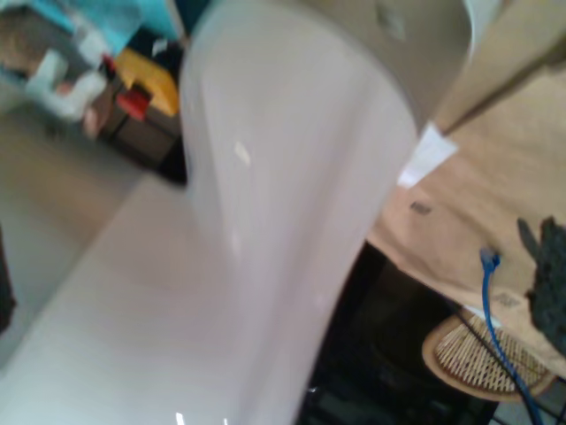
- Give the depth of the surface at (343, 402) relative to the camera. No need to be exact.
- approximately 3.1 meters
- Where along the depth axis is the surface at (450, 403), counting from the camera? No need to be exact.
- approximately 2.8 meters
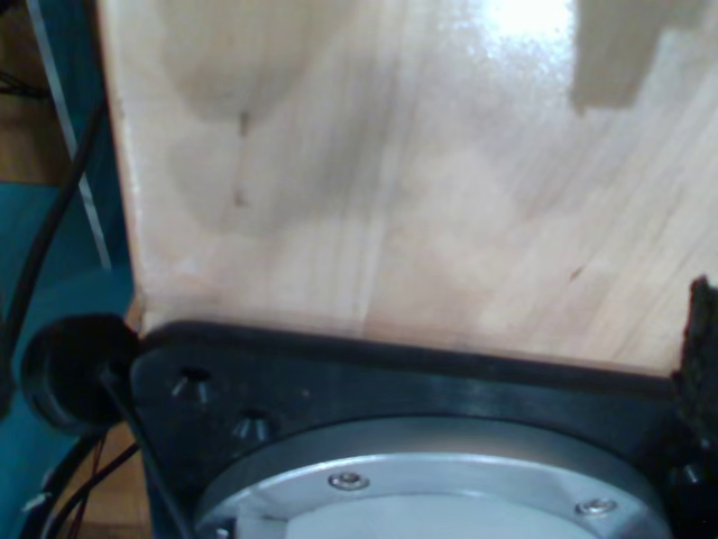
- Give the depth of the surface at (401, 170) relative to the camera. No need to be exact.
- approximately 0.1 meters
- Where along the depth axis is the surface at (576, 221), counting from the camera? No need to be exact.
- approximately 0.1 meters
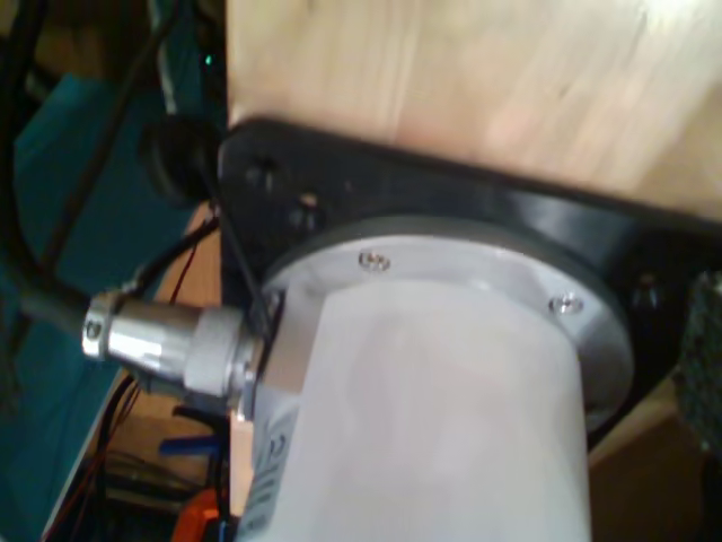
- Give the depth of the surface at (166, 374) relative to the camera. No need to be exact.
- approximately 0.2 meters
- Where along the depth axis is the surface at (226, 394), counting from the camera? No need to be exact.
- approximately 0.2 meters
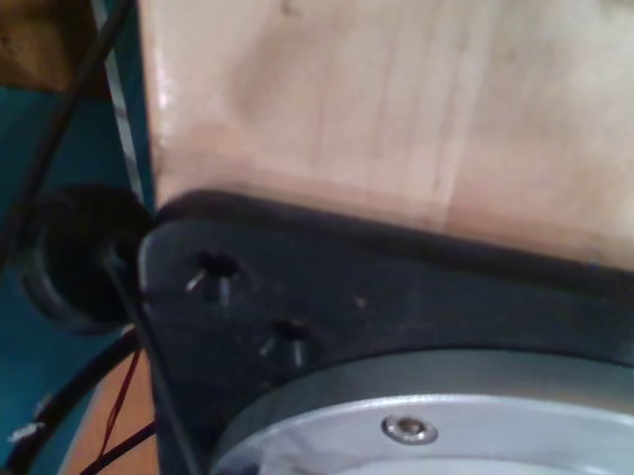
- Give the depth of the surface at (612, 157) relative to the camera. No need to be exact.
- approximately 0.1 meters
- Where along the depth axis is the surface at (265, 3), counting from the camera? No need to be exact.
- approximately 0.1 meters
